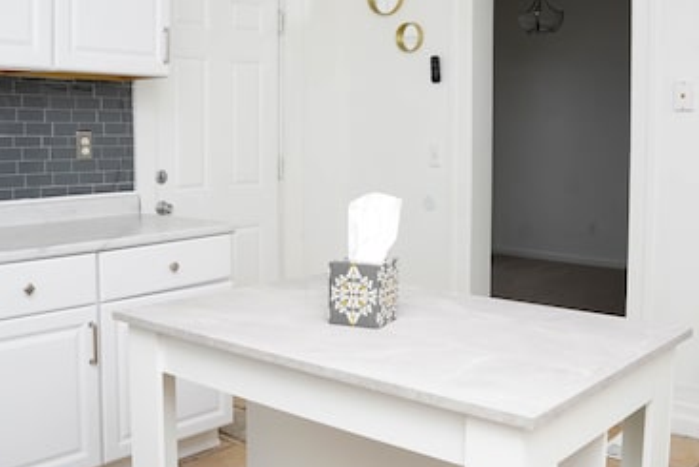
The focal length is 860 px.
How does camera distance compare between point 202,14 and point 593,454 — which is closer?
point 593,454

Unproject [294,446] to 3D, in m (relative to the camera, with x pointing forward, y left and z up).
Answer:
(2.41, 0.15, -0.59)

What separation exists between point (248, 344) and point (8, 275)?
4.42ft

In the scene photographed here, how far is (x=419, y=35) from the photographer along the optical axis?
469cm

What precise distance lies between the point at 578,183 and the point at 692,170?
4.43m

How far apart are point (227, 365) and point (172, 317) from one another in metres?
0.23

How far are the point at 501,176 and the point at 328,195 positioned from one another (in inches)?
161

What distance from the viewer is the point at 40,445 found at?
3013mm

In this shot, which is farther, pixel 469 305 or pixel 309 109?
pixel 309 109

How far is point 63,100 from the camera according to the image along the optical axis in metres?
3.71

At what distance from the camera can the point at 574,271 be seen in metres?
7.79

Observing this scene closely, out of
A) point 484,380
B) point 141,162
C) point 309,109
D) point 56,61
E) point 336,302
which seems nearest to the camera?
point 484,380

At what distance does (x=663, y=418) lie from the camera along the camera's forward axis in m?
2.05

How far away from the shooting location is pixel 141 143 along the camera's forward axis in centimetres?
403

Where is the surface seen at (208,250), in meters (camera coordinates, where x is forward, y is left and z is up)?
(3.51, 0.57, -0.07)

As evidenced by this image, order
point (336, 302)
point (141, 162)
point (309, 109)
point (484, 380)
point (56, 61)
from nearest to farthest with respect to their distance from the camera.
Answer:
point (484, 380)
point (336, 302)
point (56, 61)
point (141, 162)
point (309, 109)

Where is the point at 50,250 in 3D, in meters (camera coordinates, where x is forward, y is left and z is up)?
(2.98, 1.03, -0.06)

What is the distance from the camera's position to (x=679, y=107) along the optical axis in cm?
378

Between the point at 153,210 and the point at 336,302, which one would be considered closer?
the point at 336,302

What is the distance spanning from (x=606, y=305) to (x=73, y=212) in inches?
159

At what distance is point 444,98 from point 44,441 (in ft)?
8.80

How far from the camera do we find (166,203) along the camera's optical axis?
415cm

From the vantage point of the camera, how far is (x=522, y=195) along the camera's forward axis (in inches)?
339
